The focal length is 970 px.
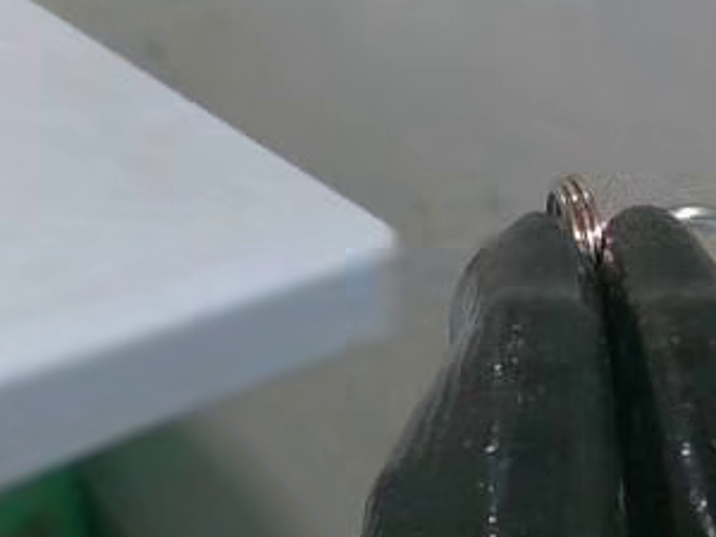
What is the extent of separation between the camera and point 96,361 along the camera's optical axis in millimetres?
346

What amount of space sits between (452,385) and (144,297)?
31.8cm

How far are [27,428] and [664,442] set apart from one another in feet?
0.992

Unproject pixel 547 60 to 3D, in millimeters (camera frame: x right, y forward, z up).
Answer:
(96, 478, 105)

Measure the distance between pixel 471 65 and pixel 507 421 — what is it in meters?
0.481

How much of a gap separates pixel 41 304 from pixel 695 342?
1.081ft

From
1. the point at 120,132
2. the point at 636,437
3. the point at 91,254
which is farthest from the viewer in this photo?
the point at 120,132

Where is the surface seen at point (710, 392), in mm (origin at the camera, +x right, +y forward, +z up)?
(24, 64, -9)

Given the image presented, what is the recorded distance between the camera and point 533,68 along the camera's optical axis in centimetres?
48.8

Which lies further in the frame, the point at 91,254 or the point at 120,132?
the point at 120,132

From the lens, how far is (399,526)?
0.062m

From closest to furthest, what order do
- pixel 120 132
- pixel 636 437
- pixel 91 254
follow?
pixel 636 437 → pixel 91 254 → pixel 120 132

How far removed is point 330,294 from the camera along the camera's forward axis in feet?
1.310

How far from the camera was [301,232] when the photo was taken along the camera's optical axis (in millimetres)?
428

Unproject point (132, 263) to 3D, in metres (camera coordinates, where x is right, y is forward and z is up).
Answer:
(-0.087, 0.398, 0.003)

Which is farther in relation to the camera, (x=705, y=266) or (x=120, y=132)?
(x=120, y=132)

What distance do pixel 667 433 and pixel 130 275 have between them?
1.130 ft

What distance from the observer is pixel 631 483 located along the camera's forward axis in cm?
6.6

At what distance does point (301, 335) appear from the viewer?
394 millimetres

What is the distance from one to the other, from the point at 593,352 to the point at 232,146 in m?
0.439

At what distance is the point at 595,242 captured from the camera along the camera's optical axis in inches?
3.60

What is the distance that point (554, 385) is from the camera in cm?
6.7
